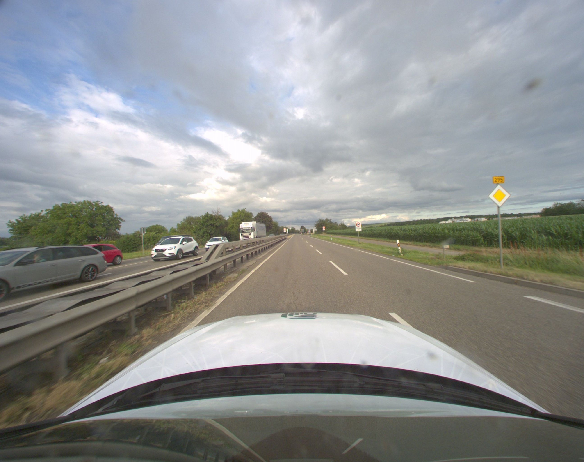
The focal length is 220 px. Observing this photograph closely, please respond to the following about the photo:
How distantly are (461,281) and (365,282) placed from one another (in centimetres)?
280

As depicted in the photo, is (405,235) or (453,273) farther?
(405,235)

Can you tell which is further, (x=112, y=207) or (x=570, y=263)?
(x=112, y=207)

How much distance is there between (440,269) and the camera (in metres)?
8.60

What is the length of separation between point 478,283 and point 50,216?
7655 centimetres

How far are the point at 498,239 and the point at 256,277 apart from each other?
19878mm

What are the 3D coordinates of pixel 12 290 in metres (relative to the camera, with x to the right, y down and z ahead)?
(-7.94, 1.67, 6.12)

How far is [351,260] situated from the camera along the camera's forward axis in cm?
1167

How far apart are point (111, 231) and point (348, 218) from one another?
207ft

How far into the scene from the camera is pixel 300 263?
1065 centimetres

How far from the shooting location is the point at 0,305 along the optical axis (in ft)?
17.9

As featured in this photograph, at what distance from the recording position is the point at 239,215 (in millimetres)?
69127

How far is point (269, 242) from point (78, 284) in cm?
1337

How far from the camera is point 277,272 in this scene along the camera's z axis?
332 inches

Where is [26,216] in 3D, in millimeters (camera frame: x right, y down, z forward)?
(-71071, -3446, 57547)

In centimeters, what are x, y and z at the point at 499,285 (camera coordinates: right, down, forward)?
(563, 151, 605)

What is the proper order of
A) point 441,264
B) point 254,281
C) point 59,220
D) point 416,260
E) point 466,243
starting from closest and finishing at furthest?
point 254,281
point 441,264
point 416,260
point 466,243
point 59,220

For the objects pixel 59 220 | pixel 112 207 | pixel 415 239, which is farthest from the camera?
pixel 112 207

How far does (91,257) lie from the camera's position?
28.2ft

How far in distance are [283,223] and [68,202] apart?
53340 mm

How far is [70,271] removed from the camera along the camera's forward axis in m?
7.73

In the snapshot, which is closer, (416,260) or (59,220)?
(416,260)

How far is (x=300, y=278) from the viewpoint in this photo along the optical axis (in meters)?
7.15
